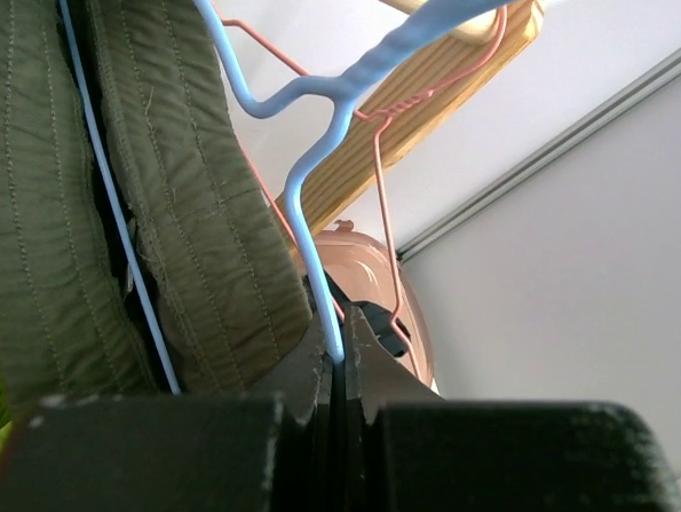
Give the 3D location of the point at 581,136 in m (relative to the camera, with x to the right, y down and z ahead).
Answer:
(0.432, -0.215, 0.807)

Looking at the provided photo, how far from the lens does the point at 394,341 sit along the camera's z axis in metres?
0.67

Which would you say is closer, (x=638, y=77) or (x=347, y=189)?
(x=347, y=189)

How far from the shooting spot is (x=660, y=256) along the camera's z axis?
2.358ft

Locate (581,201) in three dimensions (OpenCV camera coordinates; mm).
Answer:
(435, -101, 813)

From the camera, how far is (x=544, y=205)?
86.5 cm

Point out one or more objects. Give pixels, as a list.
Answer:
- blue hanger (294, 202)

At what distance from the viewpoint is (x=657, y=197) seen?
0.73 m

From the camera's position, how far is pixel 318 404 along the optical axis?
0.07m

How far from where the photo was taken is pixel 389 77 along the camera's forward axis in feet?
1.01

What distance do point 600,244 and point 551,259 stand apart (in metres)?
0.09

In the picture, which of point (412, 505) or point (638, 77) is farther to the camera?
point (638, 77)

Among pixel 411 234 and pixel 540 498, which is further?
pixel 411 234

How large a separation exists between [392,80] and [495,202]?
2.273ft

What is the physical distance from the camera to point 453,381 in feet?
3.24

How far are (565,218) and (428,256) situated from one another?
0.32 meters

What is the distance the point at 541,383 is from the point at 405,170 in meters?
0.48

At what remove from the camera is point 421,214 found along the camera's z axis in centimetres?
96.9
